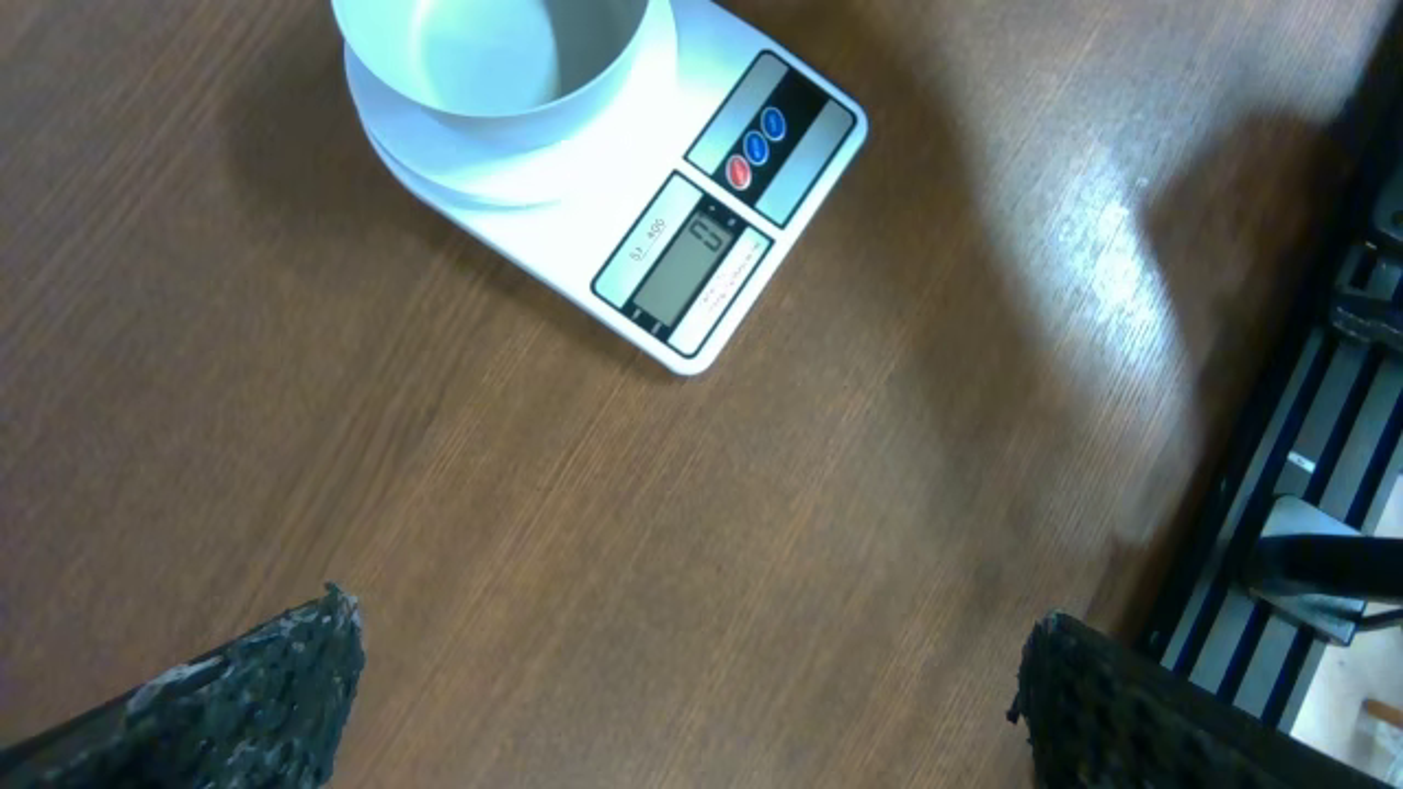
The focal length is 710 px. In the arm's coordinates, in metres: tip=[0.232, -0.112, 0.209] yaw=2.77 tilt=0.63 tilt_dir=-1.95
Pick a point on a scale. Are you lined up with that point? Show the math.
Scale: at (649, 215)
Where the gripper would land if it went straight down: (697, 557)
Error right in the picture ≈ -0.023 m
Error up in the picture ≈ 0.149 m
Picture right, in the arm's axes = (cos(yaw), sin(yaw)) = (cos(2.77), sin(2.77)) = (-0.932, 0.363)
Picture up, in the arm's axes = (-sin(yaw), cos(yaw)) = (-0.363, -0.932)
Move = error right × picture right + error up × picture up = -0.023 × (-0.932, 0.363) + 0.149 × (-0.363, -0.932) = (-0.033, -0.147) m
Goal = tip + move = (0.232, -0.112) + (-0.033, -0.147) = (0.199, -0.259) m
Length of the move = √((-0.033)² + (-0.147)²) = 0.151 m
Lined up (within 0.02 m)? 0.151 ≥ 0.02, so no
